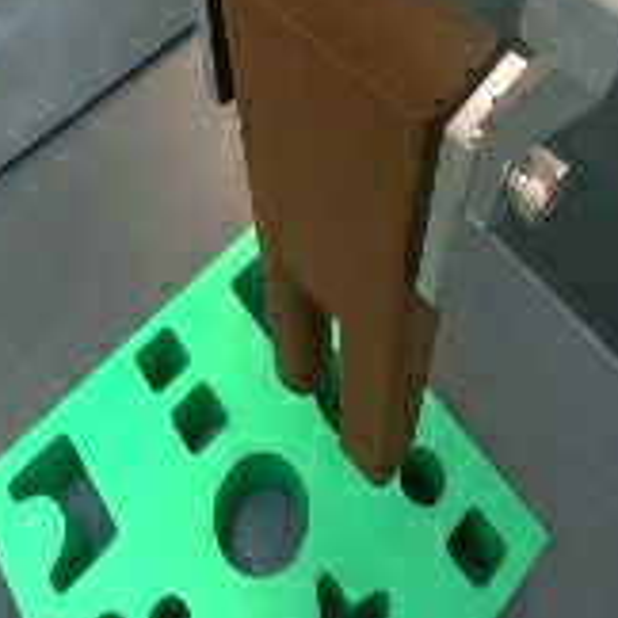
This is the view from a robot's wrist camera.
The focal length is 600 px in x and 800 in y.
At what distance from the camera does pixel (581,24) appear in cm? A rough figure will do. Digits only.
9
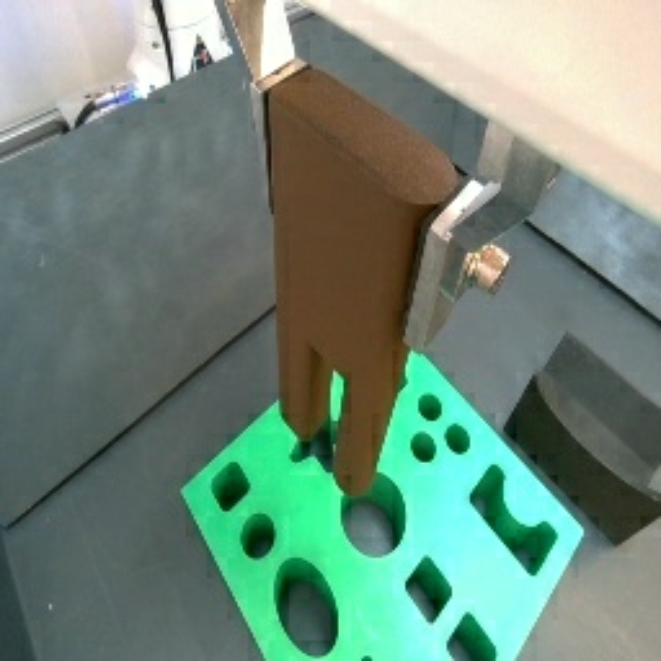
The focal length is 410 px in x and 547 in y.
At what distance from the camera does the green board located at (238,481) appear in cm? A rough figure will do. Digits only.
37
